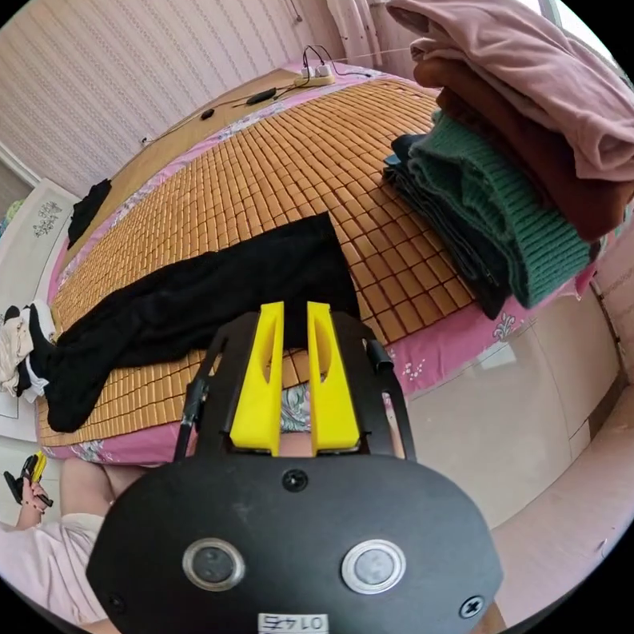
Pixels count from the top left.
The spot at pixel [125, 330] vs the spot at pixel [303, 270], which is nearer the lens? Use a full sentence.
Comparing the spot at pixel [125, 330] and the spot at pixel [303, 270], the smaller distance from the camera belongs to the spot at pixel [303, 270].
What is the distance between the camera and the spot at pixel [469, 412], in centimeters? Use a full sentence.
The spot at pixel [469, 412] appears at a camera distance of 61.0 cm.
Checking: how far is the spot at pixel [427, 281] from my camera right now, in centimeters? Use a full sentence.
The z-distance from the camera to the spot at pixel [427, 281] is 26.7 cm.
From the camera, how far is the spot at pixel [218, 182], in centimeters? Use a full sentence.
The photo places the spot at pixel [218, 182] at a depth of 49.0 cm.
